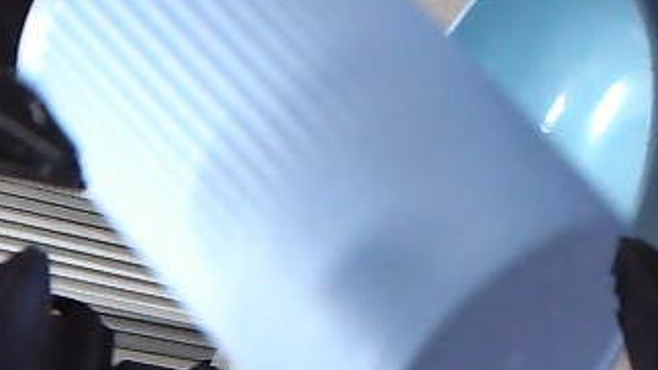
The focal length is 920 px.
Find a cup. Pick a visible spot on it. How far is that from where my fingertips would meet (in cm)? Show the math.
Where the fingertips would meet: at (340, 273), depth ≈ 12.3 cm
Cup: at (299, 180), depth ≈ 14.5 cm
Ahead = object depth − fingertip depth = 14.5 − 12.3 = 2.2 cm
Right of the fingertips ≈ -0.6 cm
Down from the fingertips ≈ -0.9 cm
Total distance = √(ahead² + right² + down²) = √(2.2² + (-0.6)² + (-0.9)²) = 2.5 cm
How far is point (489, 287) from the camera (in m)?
0.14
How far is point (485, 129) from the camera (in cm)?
15.2
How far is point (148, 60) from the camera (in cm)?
15.9
